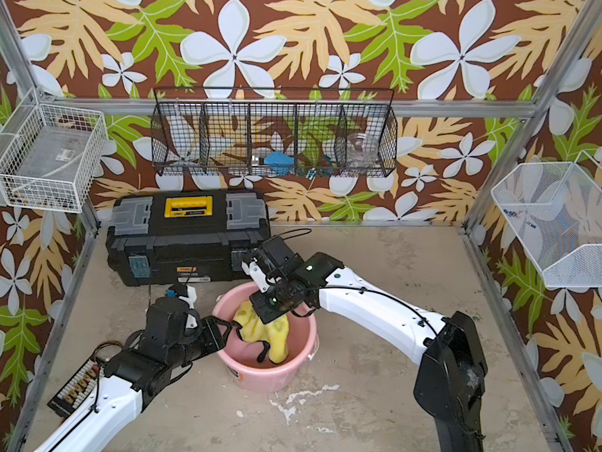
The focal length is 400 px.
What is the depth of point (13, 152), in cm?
82.1
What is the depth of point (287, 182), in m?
1.15
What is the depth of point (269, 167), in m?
0.94
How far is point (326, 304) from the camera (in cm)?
61.7
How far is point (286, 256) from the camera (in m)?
0.69
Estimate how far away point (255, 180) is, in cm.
115.5
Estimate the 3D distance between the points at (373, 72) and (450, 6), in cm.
18.3
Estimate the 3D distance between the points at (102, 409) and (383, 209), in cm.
99.6
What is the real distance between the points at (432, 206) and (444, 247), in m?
0.13
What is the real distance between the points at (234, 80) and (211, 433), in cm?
79.2
